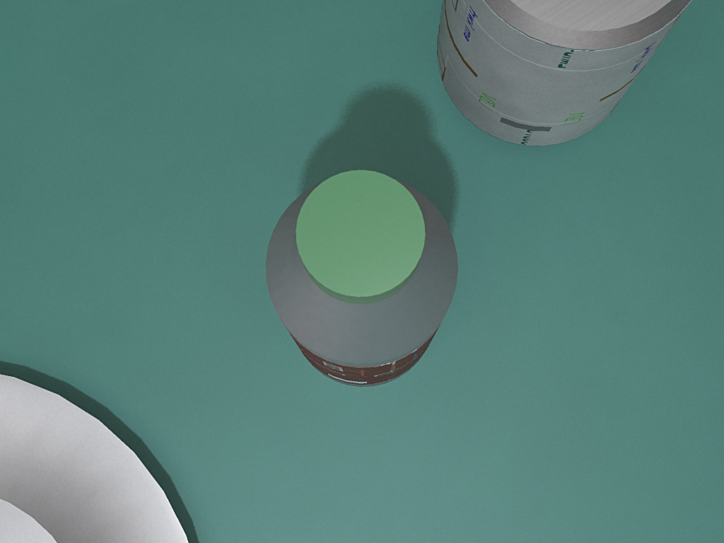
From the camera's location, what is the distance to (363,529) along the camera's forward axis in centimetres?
40.4

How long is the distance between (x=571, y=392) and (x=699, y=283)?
0.206 feet

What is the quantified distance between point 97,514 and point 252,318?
0.288ft

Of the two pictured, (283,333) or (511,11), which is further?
(283,333)

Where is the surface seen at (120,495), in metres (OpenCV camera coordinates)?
(-0.084, 0.078, 0.394)

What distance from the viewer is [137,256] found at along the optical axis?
42.0 cm

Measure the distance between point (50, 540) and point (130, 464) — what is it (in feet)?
0.134

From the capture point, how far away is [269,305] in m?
0.417

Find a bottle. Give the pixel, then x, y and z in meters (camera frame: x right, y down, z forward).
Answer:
(362, 276), at (0.000, 0.001, 0.260)

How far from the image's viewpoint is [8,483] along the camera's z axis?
1.315 feet

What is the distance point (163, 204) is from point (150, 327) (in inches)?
1.83

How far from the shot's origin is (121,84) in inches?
16.97

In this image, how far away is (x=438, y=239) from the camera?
0.976 ft

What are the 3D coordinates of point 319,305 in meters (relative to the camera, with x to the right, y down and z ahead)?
(-0.011, 0.008, 0.286)

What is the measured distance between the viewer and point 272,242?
0.307 metres

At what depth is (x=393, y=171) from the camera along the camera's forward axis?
42.5 centimetres

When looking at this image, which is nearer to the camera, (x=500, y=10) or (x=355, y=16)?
(x=500, y=10)

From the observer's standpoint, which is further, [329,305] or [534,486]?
[534,486]
